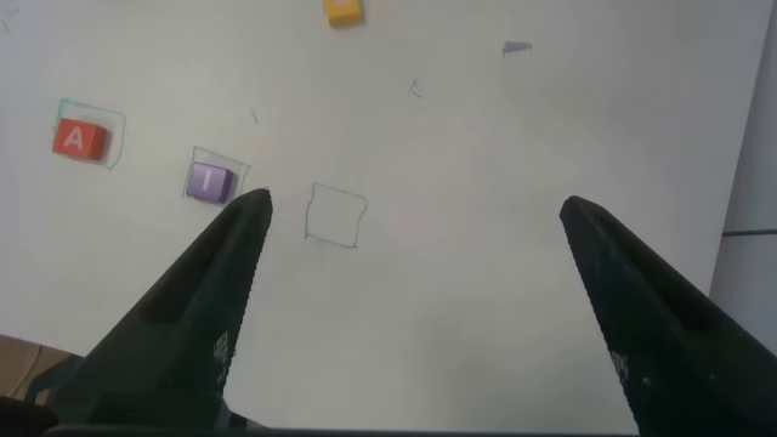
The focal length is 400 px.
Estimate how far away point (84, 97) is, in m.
0.345
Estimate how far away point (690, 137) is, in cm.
37.8
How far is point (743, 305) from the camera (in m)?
0.363
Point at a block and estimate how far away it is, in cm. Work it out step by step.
Position in the image: (79, 141)
Edges: (76, 156), (84, 122)
Size in the image = √((84 - 76)² + (156 - 122)²) = 35 px
True size ≈ 3.0 cm
Depth = focal length × true size / size in the image = 400 × 3.0 / 35 = 34.3 cm
